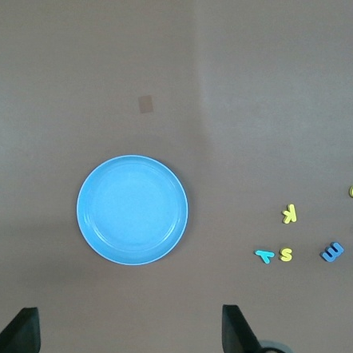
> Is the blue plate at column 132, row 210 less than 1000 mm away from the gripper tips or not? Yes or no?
Yes
